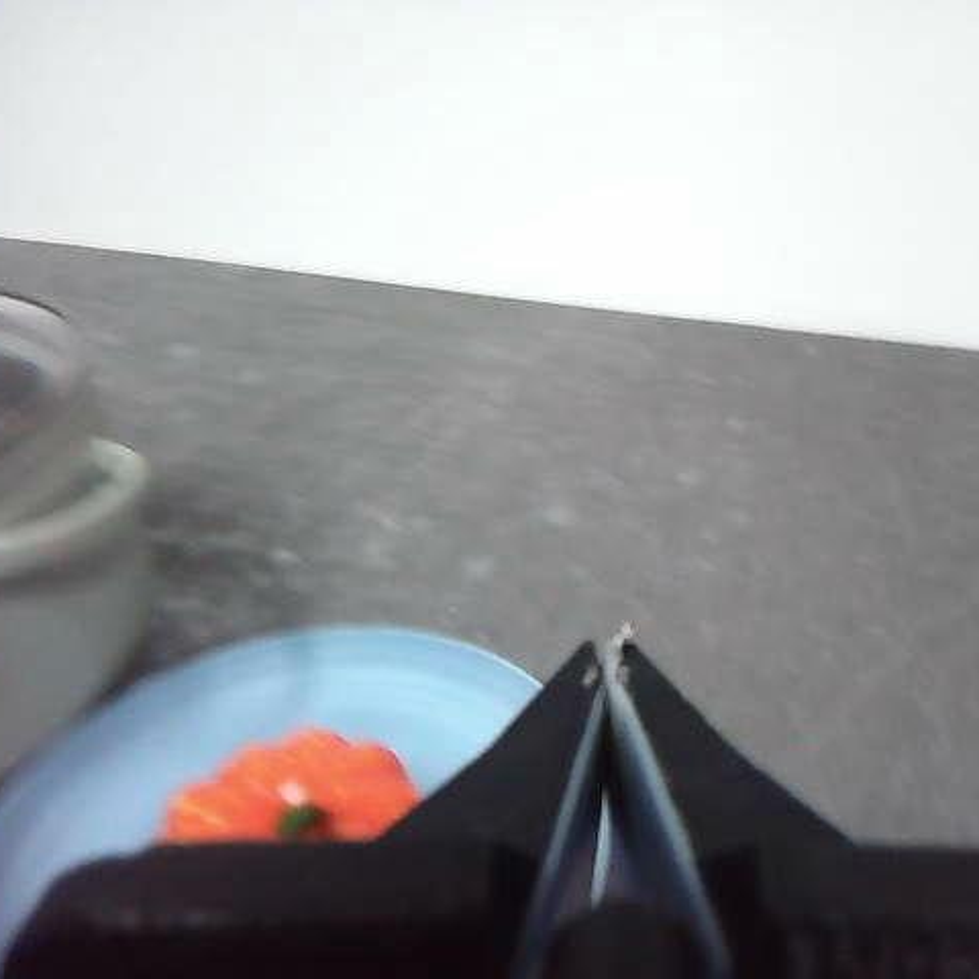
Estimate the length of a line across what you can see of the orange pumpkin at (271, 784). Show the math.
True span ≈ 6.3 cm
Endpoints: (189, 786), (410, 783)
Span in pixels = √((410 − 189)² + (786 − 783)²) = 221 px
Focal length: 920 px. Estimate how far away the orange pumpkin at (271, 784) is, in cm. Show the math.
Distance from the camera = focal length × true span ÷ span in pixels = 920 × 6.3 ÷ 221 = 26.2 cm
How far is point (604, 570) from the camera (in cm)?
46.7
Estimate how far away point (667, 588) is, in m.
0.456
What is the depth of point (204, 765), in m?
0.347
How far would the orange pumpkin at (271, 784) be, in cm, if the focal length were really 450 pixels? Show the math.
Distance from the camera = focal length × true span ÷ span in pixels = 450 × 6.3 ÷ 221 = 12.8 cm
